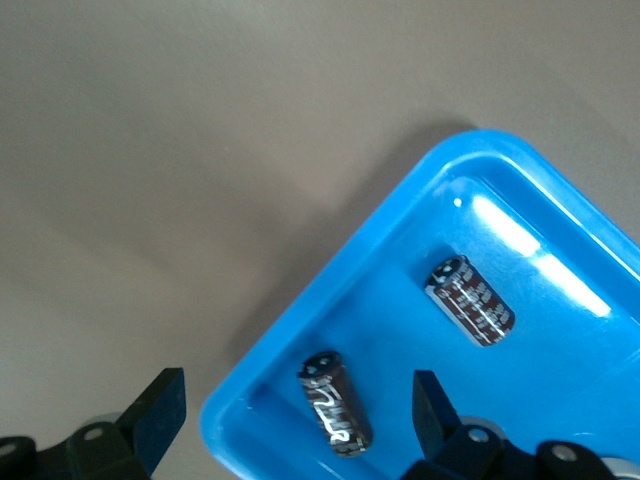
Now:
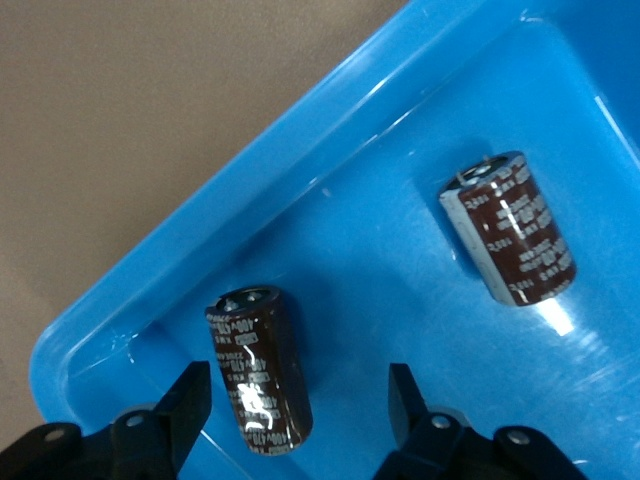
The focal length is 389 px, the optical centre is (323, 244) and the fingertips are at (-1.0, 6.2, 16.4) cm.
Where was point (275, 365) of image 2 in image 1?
[346, 402]
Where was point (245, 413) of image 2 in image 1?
[330, 433]
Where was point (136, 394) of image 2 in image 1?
[260, 432]
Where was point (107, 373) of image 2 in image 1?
[240, 421]
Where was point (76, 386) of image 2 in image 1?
[226, 433]
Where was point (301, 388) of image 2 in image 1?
[363, 413]
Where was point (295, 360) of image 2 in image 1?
[357, 396]
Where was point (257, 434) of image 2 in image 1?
[341, 445]
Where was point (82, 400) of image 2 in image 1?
[232, 441]
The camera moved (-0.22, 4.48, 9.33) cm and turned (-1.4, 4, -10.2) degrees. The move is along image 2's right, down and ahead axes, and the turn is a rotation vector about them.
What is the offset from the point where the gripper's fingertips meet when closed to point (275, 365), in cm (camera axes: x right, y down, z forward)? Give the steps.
In image 1: (346, 402)
Lens distortion: small
Without the rotation = (346, 402) rotated by (1.4, -4, 10.2) degrees = (292, 390)
Disparity in y = 390 − 365 = 25 px
Pixels from centre = 390 − 244 = 146 px
Depth = (focal length × move down − pixels from centre × move ahead) ÷ disparity = (389 × 4.48 − 146 × 9.33) ÷ 25 = (1742.72 − 1362.18) ÷ 25 = 380.54 ÷ 25 = 15.2 cm
Right of the camera = (x − centre x) × depth ÷ focal length = (275 − 323) × 15.2 ÷ 389 = -1.9 cm
Down from the camera = (y − centre y) × depth ÷ focal length = (365 − 244) × 15.2 ÷ 389 = 4.7 cm
Offset = (right, down, depth) − fingertips = (-1.9, 4.7, 15.2) − (-1.0, 6.2, 16.4) = (-0.9, -1.5, -1.2) cm
Would closing now pinch that exact spot? maybe
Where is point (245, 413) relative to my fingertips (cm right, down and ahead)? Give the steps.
In image 1: (330, 433)
Lens distortion: small
Without the rotation = (330, 433) rotated by (1.4, -4, 10.2) degrees = (271, 418)
Disparity in x = 271 − 245 = 26 px
Pixels from centre = 271 − 323 = -52 px
Depth = (focal length × move right − pixels from centre × move ahead) ÷ disparity = (389 × (-0.22) − (-52) × 9.33) ÷ 26 = (-85.58 − (-485.16)) ÷ 26 = 399.58 ÷ 26 = 15.4 cm
Right of the camera = (x − centre x) × depth ÷ focal length = (245 − 323) × 15.4 ÷ 389 = -3.1 cm
Down from the camera = (y − centre y) × depth ÷ focal length = (413 − 244) × 15.4 ÷ 389 = 6.7 cm
Offset = (right, down, depth) − fingertips = (-3.1, 6.7, 15.4) − (-1.0, 6.2, 16.4) = (-2.1, 0.5, -1.0) cm
Would closing now pinch that exact spot? maybe
